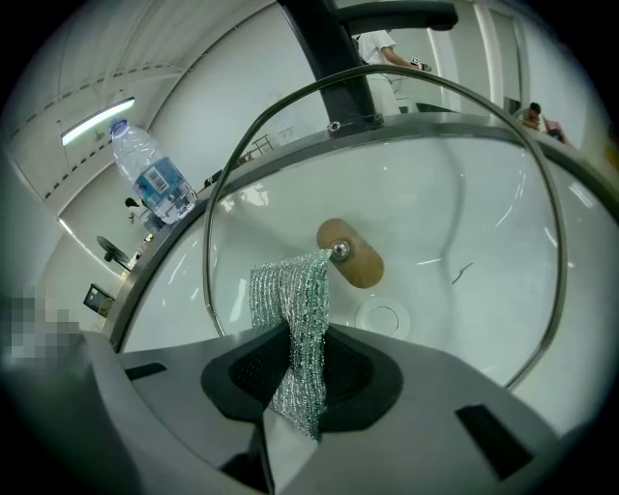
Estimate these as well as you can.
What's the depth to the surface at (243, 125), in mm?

1897 millimeters

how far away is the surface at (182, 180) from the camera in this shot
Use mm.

166 millimeters

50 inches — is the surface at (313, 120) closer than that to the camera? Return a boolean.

false

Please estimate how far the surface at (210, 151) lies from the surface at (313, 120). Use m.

2.092 meters

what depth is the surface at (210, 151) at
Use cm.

227.4 centimeters

